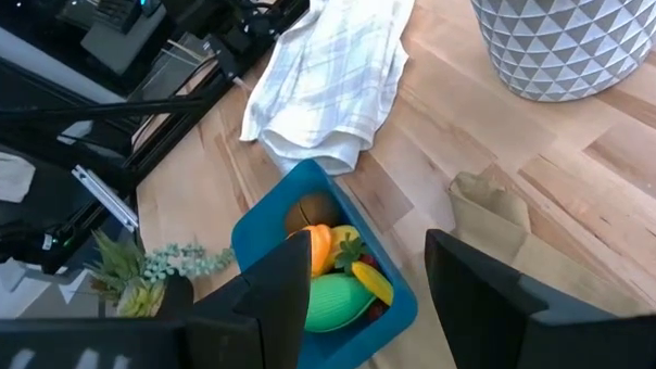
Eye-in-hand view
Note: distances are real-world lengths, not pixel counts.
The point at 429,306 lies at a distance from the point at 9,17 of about 380.9 centimeters.
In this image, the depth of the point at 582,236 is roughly 25.8 centimeters.
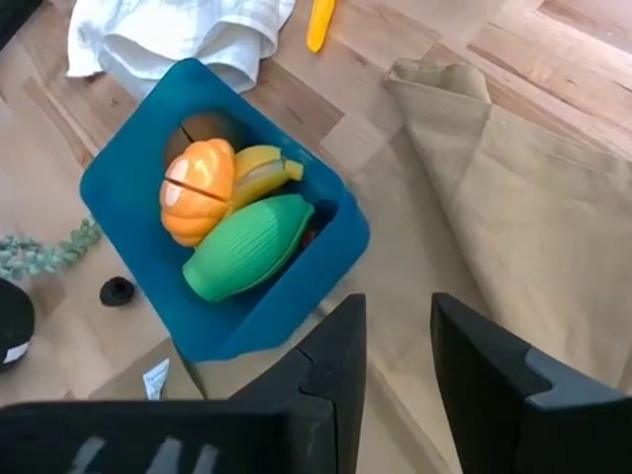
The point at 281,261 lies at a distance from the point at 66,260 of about 22.8 centimeters.
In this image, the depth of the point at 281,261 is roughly 27.6 centimeters.
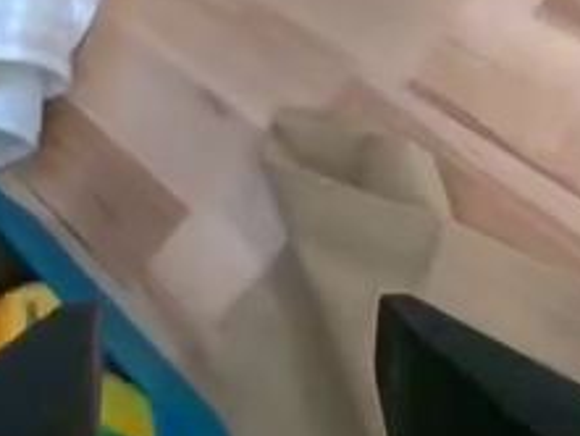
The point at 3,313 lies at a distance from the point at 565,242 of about 20.2 centimeters.
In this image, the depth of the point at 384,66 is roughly 33.5 centimeters.
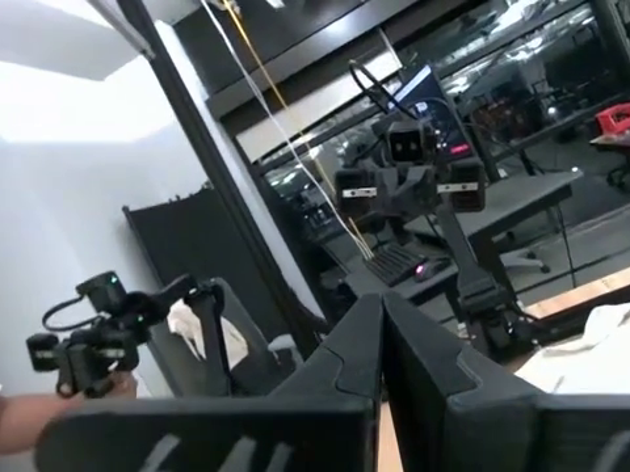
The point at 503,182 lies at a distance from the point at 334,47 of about 212.1 centimeters.
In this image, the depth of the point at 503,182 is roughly 155.1 centimeters.
